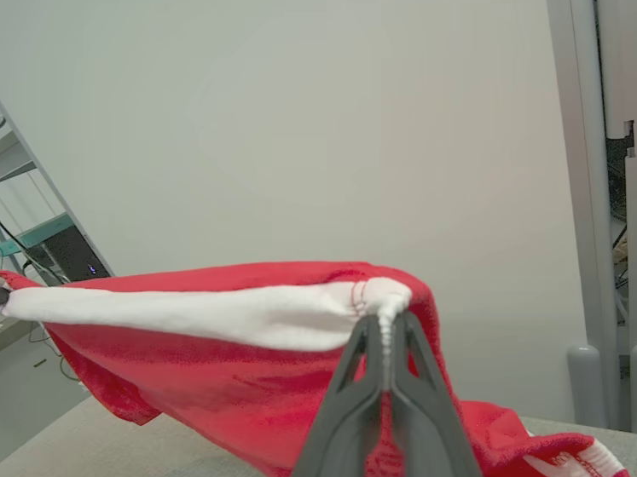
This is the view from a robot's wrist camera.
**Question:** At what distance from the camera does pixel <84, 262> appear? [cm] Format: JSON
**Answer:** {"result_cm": 165.7}

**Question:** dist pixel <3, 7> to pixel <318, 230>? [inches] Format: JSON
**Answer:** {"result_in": 25.5}

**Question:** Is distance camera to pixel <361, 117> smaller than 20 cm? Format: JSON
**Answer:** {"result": false}

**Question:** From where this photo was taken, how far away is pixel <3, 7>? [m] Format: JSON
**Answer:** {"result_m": 0.784}

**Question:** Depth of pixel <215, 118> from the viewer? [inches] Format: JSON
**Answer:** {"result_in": 25.7}

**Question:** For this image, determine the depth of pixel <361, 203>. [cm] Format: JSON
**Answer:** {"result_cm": 57.6}

